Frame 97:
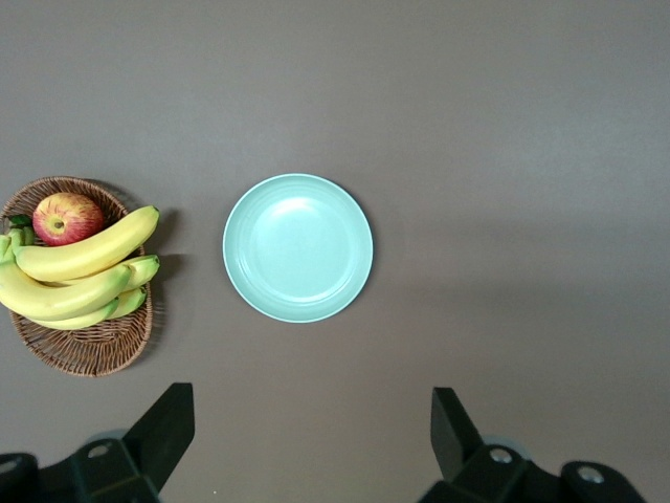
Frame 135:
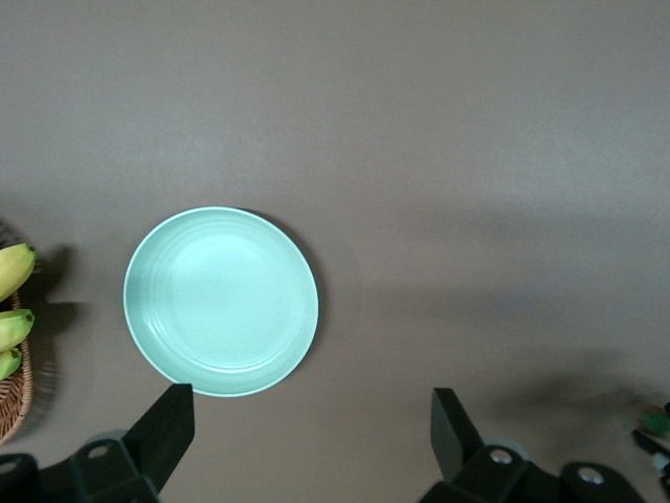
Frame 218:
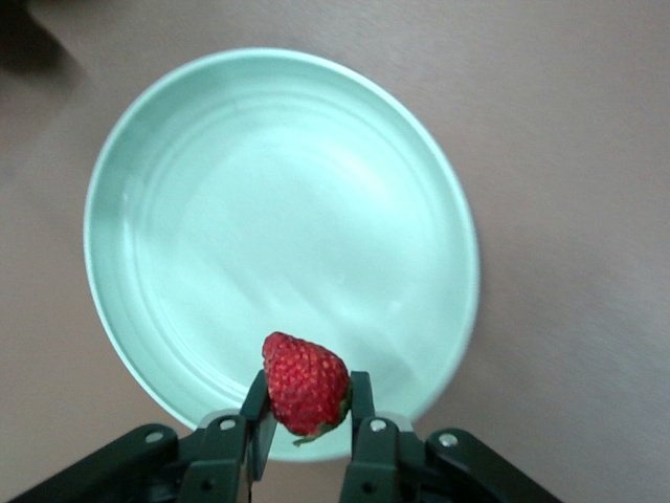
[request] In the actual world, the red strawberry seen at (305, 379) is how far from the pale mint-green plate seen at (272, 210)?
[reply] 9.9 centimetres
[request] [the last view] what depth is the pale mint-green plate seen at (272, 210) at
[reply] 20.8 centimetres
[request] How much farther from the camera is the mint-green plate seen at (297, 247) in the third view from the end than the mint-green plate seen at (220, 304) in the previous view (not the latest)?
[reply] 12.5 centimetres
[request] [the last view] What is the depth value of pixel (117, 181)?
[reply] 21.0 centimetres
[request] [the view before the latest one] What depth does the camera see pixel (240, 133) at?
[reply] 40.3 centimetres
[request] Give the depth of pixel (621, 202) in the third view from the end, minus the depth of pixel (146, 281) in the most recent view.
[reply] 29.9 centimetres
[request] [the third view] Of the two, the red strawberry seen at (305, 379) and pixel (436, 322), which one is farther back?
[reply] pixel (436, 322)
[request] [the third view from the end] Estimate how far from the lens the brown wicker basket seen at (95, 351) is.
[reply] 58.6 centimetres
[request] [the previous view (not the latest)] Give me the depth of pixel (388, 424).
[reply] 45.3 centimetres
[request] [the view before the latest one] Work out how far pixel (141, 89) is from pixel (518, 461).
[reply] 43.9 centimetres
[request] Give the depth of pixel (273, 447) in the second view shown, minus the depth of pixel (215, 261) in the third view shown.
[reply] 24.1 centimetres
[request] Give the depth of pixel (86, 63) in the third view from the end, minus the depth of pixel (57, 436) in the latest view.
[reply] 24.5 centimetres
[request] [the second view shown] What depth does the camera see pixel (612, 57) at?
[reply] 38.1 centimetres
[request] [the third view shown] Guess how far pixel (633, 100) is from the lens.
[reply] 16.6 centimetres
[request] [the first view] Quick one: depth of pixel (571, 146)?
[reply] 51.8 centimetres
